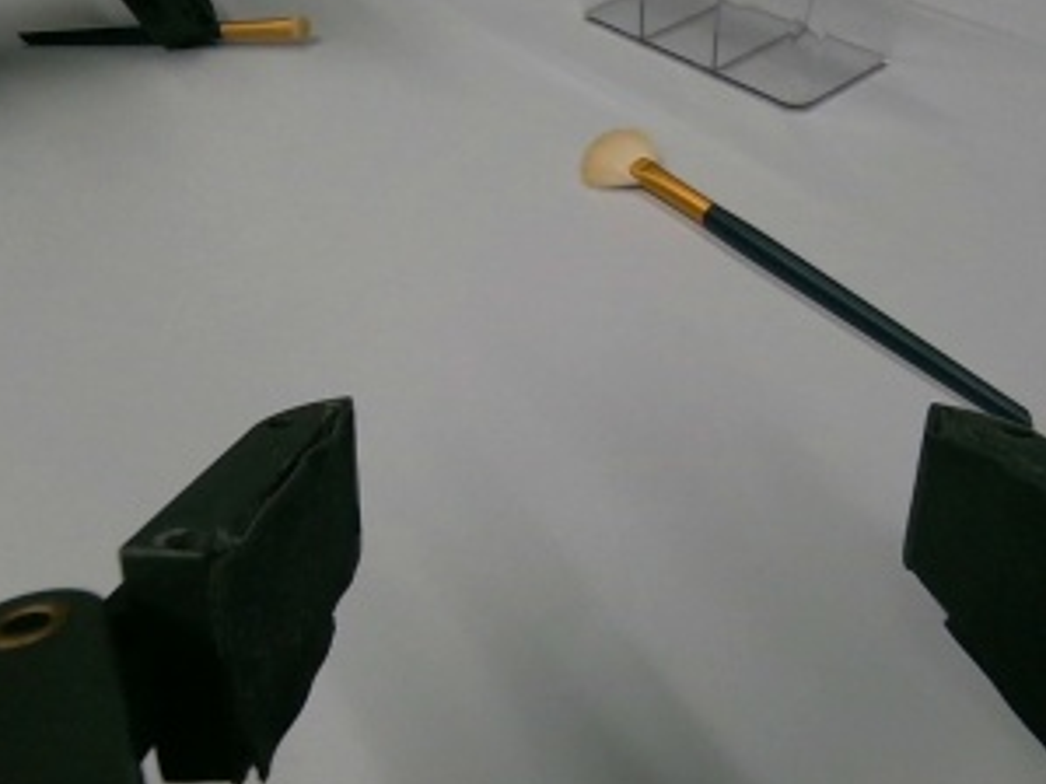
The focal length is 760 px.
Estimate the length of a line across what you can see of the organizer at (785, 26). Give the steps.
True size ≈ 10.5 cm
Opposite edges: (627, 36), (890, 36)
Apparent size = 890 - 627 = 263 px
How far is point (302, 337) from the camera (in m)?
0.223
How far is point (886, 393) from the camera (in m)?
0.190
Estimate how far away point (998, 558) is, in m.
0.082
